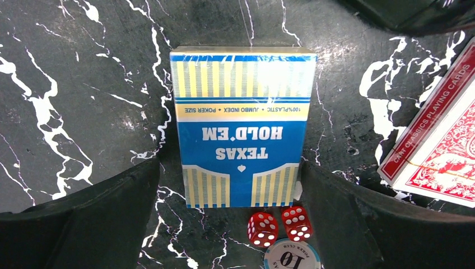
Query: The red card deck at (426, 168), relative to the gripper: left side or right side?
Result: Right
